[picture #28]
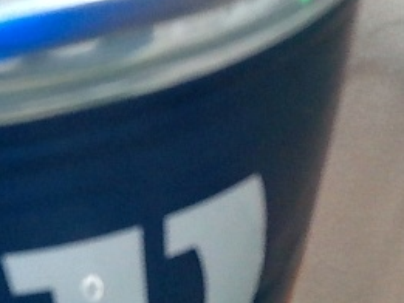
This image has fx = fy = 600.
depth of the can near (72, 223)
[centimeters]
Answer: It's 7.8 centimeters away.
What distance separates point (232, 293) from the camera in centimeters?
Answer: That's 10.0 centimeters.
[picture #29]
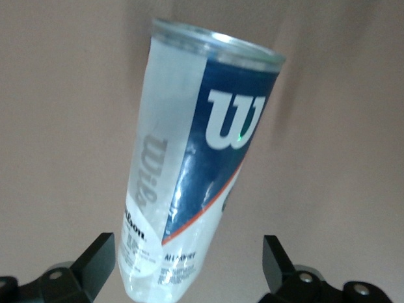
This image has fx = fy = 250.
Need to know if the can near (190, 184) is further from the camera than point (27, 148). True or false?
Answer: False.
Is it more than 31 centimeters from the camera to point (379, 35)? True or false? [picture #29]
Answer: False.
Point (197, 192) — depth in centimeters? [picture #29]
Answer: About 14.7 centimeters.
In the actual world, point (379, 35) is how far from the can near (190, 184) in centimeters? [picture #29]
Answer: Just about 16.0 centimeters.
